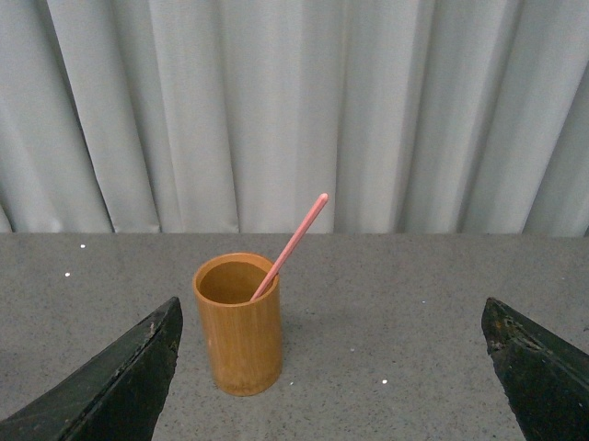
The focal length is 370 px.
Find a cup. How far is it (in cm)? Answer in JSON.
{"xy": [242, 330], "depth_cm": 33.1}
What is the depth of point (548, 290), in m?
0.526
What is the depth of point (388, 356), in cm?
42.6
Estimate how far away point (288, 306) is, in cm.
49.5
